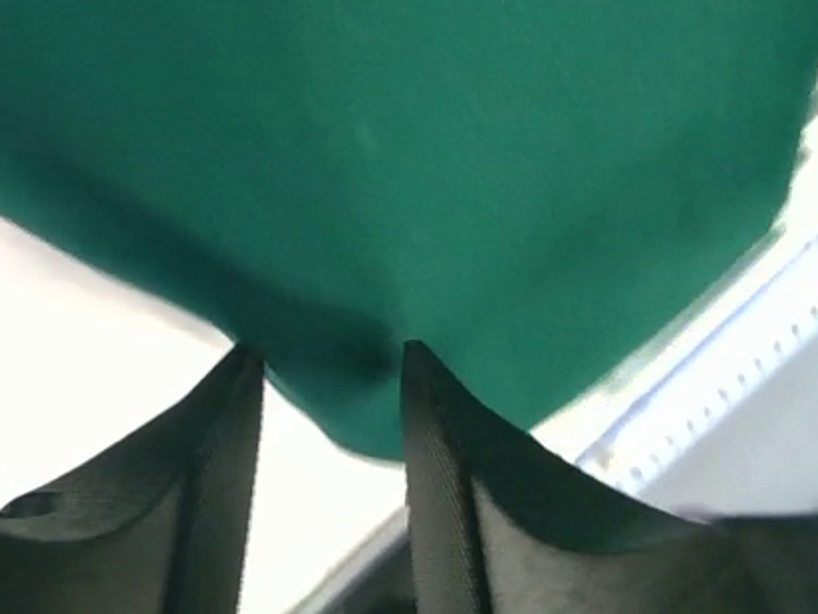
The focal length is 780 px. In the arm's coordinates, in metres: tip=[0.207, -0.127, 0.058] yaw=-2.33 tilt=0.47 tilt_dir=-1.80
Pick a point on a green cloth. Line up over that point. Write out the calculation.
Green cloth: pixel (360, 62)
Spot straight below the gripper: (294, 302)
Error right in the picture ~ 0.015 m
Error up in the picture ~ 0.050 m
Picture right, in the arm's axes = (cos(yaw), sin(yaw)) = (cos(-2.33), sin(-2.33)) = (-0.688, -0.725)
Picture up, in the arm's axes = (-sin(yaw), cos(yaw)) = (0.725, -0.688)
Move = error right * picture right + error up * picture up = 0.015 * (-0.688, -0.725) + 0.050 * (0.725, -0.688) = (0.026, -0.045) m
Target = tip + move = (0.207, -0.127) + (0.026, -0.045) = (0.233, -0.172) m
Length of the move = sqrt(0.026**2 + (-0.045)**2) = 0.052 m
Lined up already (within 0.02 m)? 0.052 >= 0.02, so no
